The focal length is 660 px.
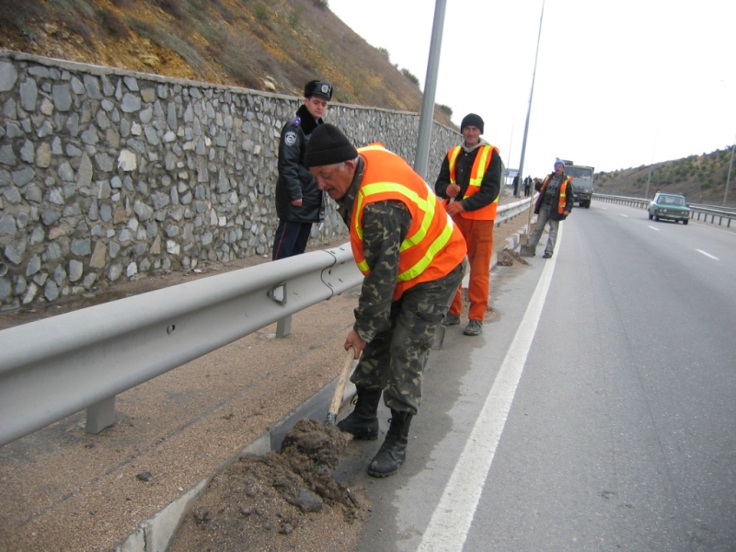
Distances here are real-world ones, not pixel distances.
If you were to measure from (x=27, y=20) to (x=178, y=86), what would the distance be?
1980 mm

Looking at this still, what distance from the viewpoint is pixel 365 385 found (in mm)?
3848

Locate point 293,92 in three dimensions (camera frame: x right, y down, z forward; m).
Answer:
(-1.62, -4.00, 14.34)

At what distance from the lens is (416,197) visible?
10.6 feet

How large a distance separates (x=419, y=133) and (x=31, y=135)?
158 inches

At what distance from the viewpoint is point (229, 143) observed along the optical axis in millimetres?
9102

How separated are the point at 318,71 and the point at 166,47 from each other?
28.1 ft

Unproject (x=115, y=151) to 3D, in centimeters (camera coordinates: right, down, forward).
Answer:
(-267, -132, 695)

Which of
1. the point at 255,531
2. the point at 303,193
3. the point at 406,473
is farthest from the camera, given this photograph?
the point at 303,193

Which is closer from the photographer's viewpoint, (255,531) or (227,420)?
(255,531)

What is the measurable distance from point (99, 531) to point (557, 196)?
12.2 metres

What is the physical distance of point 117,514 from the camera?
2.59 meters

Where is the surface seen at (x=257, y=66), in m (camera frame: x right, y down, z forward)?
(-2.37, -4.48, 14.05)

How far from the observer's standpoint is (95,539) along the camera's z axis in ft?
7.90

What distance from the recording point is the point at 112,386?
282cm

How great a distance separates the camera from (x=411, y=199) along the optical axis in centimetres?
318

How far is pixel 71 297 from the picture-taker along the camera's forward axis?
6.43 meters

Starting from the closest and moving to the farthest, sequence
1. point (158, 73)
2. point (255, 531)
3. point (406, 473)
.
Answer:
1. point (255, 531)
2. point (406, 473)
3. point (158, 73)

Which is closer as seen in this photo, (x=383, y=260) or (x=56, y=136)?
(x=383, y=260)

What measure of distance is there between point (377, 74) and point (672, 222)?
1637cm

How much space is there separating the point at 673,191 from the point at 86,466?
8226 cm

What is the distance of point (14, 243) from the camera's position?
5.77 metres

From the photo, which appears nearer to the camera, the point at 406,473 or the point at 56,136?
the point at 406,473
